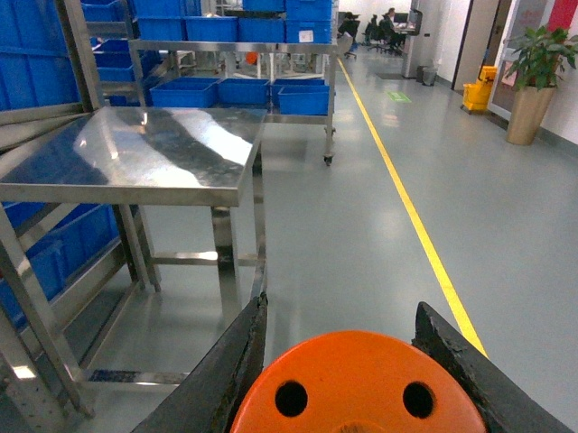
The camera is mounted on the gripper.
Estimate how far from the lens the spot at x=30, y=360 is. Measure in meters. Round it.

0.88

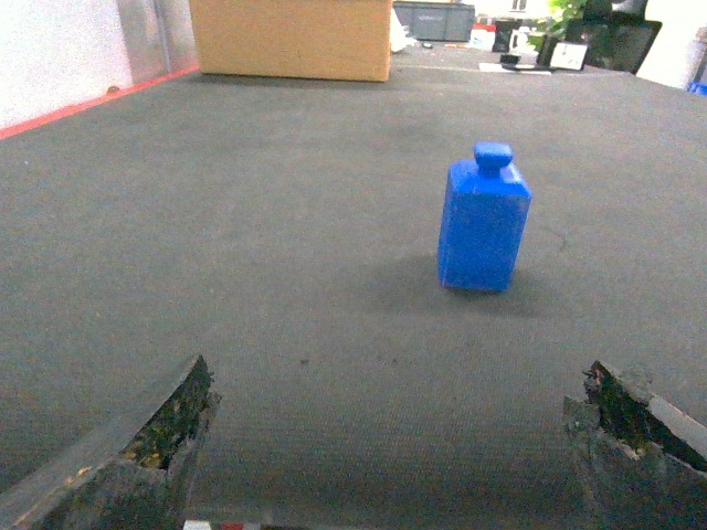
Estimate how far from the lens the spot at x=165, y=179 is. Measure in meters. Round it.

0.47

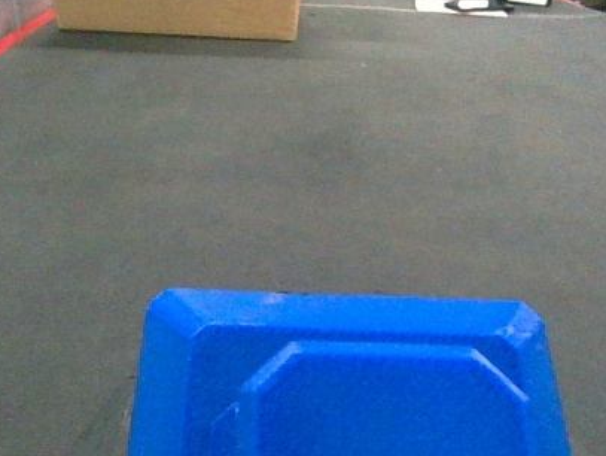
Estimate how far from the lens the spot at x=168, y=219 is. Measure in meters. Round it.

0.56

